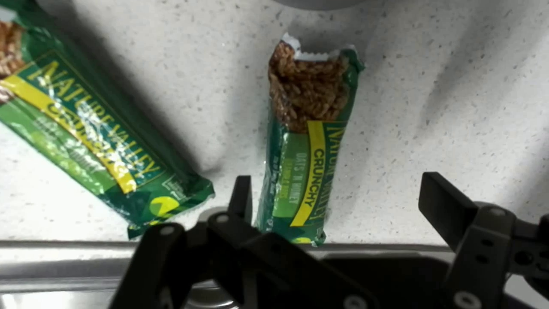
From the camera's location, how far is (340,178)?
20.7 centimetres

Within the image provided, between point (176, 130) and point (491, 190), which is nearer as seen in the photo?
point (176, 130)

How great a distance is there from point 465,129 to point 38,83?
23.2 cm

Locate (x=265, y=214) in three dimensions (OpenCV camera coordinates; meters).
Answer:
(-0.007, 0.037, 0.181)

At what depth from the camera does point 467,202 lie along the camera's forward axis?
0.402ft

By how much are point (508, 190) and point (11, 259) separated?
34.7 cm

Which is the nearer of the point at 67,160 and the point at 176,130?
the point at 67,160

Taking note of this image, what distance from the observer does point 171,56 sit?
0.480 feet

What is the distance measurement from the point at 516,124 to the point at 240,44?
0.194m

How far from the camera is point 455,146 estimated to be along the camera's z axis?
212mm

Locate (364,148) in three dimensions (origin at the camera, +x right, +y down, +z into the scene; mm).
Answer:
(55, -2, 197)

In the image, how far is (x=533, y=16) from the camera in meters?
0.174

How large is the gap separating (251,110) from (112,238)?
118mm

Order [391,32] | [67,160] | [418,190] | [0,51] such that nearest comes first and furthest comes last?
1. [0,51]
2. [67,160]
3. [391,32]
4. [418,190]

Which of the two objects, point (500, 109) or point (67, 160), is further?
point (500, 109)

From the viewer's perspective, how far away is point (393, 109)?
187 millimetres

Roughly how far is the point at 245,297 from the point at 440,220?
0.093m

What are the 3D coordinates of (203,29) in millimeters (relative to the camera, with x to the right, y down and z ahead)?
(-34, -56, 143)

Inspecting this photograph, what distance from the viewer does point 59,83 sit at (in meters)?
0.121

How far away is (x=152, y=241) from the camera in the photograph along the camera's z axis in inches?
3.90

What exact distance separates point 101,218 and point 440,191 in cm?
18.3

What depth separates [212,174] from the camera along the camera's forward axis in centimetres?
18.4

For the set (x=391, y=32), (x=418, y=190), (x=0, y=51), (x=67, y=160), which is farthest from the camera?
(x=418, y=190)
